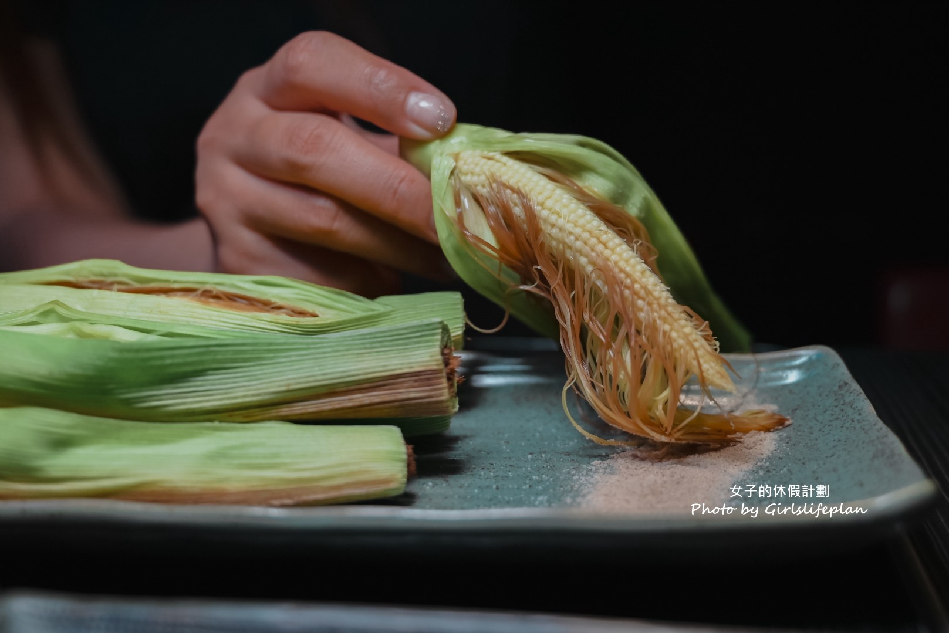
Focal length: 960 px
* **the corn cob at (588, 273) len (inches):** 4.7
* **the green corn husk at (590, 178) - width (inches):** 2.3
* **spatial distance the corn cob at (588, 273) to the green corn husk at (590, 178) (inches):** 1.4
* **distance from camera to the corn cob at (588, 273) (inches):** 10.5
